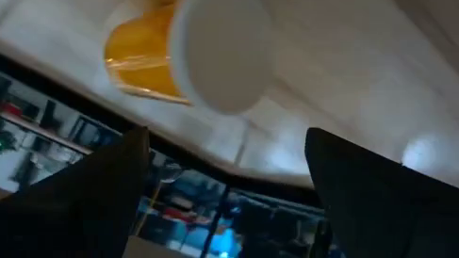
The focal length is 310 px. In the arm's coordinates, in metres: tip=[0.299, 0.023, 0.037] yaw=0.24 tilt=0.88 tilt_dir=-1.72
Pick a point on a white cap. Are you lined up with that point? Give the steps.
White cap: at (219, 40)
Going straight down, the gripper lands at: (272, 54)
Error right in the image ≈ -0.019 m
Error up in the image ≈ 0.017 m
Image right, in the arm's axes = (cos(yaw), sin(yaw)) = (cos(0.24), sin(0.24)) = (0.971, 0.238)
Image up, in the arm's axes = (-sin(yaw), cos(yaw)) = (-0.238, 0.971)
Move = error right × image right + error up × image up = -0.019 × (0.971, 0.238) + 0.017 × (-0.238, 0.971) = (-0.022, 0.012) m
Goal = tip + move = (0.299, 0.023) + (-0.022, 0.012) = (0.277, 0.035) m
Length of the move = √((-0.022)² + 0.012²) = 0.025 m
Lined up (within 0.02 m)? 0.025 ≥ 0.02, so no
